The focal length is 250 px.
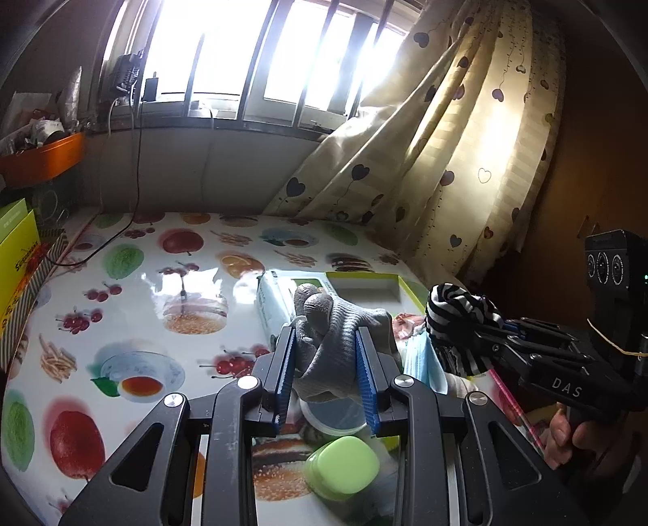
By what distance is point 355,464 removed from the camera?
0.149m

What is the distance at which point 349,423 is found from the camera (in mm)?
183

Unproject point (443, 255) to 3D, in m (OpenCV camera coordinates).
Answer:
(0.458, -0.060, 0.860)

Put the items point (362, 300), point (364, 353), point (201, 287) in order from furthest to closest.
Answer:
point (362, 300) → point (201, 287) → point (364, 353)

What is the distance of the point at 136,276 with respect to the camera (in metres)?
0.314

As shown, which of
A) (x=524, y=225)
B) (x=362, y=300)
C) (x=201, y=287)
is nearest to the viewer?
(x=201, y=287)

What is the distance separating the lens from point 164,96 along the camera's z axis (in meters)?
0.410

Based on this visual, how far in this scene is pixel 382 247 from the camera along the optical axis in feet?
2.010

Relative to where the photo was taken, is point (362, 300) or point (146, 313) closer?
point (146, 313)

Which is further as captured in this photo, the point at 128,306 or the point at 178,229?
the point at 178,229

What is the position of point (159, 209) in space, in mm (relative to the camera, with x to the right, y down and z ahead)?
(-397, -152, 501)

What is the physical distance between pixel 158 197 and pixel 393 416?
658mm

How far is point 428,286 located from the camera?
0.728 metres

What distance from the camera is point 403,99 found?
474 mm

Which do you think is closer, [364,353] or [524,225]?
[364,353]

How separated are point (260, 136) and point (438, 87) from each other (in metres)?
0.455

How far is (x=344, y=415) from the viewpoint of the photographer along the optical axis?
0.619ft

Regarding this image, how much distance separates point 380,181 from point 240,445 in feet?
2.064

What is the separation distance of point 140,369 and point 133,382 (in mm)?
19

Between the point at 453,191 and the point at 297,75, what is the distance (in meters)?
0.622

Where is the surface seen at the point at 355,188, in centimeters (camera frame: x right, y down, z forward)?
(8.2, -20.4, 58.6)

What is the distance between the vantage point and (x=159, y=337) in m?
0.252

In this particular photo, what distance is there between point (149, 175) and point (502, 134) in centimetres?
104.1
